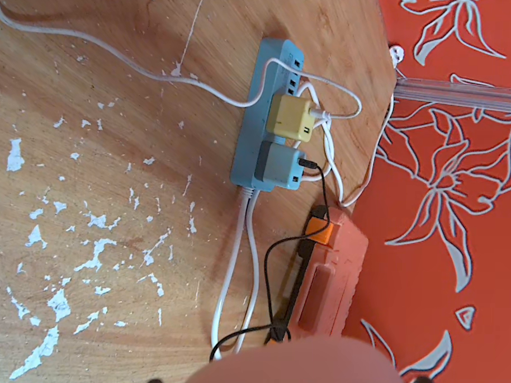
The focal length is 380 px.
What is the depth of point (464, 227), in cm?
78.5
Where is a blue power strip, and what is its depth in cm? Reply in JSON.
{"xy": [282, 82], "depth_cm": 41.8}
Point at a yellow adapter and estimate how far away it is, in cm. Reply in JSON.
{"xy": [289, 122], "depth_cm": 39.0}
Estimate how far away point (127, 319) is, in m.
0.341
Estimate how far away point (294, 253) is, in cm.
60.7
